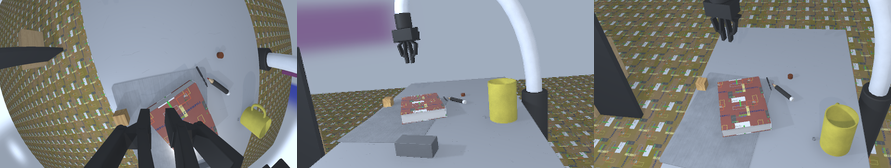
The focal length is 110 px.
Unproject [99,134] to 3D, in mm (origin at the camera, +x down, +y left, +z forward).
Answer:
(724, 703, 1376)

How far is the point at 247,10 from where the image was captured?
8.33 inches

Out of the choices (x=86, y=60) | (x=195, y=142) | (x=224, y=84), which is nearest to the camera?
(x=195, y=142)

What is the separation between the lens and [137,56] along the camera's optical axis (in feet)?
0.802

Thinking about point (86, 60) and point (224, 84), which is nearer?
point (224, 84)

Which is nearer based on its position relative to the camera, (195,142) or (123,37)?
(195,142)

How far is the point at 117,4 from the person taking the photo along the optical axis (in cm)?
21.2

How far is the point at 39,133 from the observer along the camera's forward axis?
140.2 cm

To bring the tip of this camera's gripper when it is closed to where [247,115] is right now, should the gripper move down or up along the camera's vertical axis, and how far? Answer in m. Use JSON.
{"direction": "down", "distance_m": 0.081}

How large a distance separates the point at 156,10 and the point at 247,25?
0.309m

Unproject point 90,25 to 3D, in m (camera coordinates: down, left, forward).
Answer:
(-0.145, 0.143, 0.220)

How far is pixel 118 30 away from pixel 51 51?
1245 mm

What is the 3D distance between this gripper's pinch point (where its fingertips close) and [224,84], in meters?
0.269

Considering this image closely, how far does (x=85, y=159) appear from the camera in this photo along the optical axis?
1.537m

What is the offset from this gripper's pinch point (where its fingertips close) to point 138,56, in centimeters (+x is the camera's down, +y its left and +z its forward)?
(-9.5, 3.2, 13.7)

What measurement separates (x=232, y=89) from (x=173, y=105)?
0.211 meters

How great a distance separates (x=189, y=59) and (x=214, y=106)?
6.24 inches

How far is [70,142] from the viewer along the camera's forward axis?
1.423 metres

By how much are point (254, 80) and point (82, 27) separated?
1542mm

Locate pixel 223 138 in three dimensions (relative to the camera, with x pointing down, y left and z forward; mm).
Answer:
(210, -291, 321)

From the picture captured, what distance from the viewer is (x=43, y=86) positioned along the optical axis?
117.7 centimetres

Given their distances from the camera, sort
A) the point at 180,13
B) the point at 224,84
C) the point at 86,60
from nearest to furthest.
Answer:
the point at 180,13 → the point at 224,84 → the point at 86,60

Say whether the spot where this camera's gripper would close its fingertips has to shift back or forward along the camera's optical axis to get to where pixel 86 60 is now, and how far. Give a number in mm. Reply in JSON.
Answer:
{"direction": "forward", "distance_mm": 1029}

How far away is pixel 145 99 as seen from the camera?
26.7 centimetres

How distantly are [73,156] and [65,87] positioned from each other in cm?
151.4

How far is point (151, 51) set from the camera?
24.3 cm
